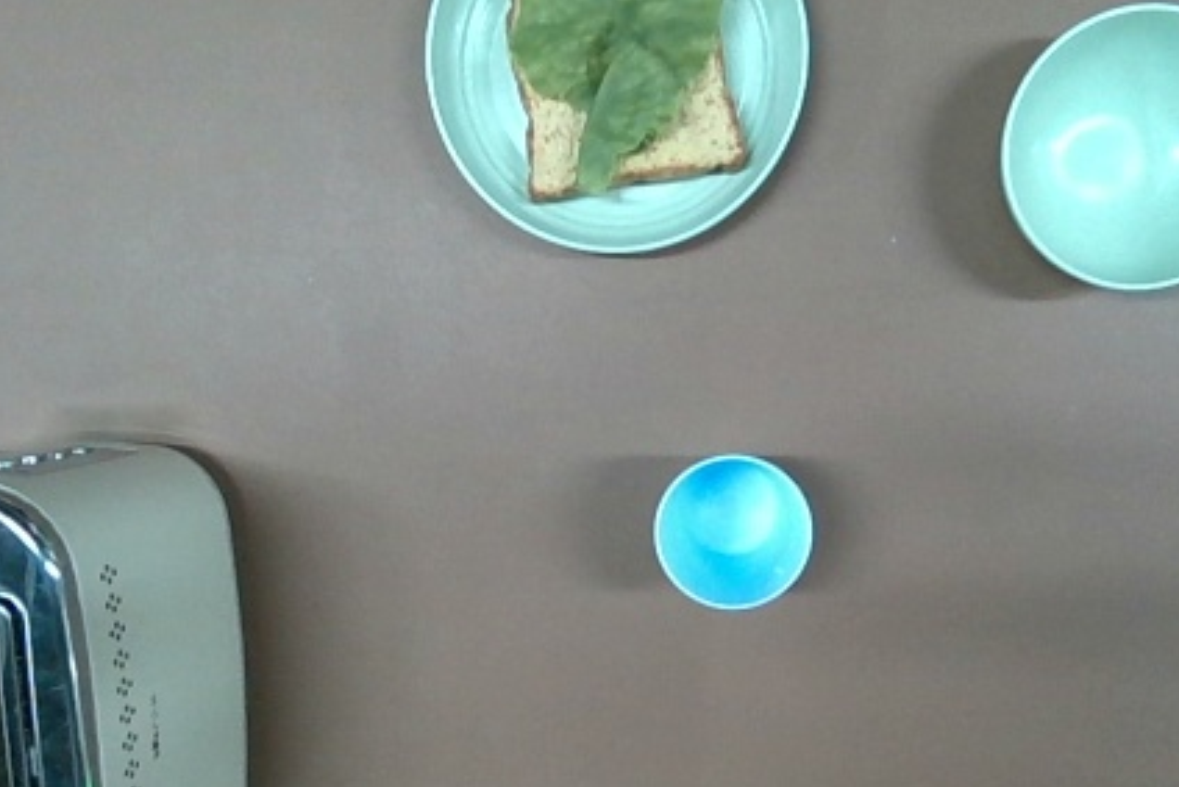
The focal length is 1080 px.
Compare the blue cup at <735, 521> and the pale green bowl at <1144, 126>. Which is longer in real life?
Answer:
pale green bowl
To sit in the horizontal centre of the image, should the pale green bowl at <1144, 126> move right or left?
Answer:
left
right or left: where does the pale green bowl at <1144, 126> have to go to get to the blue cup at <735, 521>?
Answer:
left
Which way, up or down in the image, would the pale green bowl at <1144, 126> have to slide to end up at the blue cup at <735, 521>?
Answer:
down
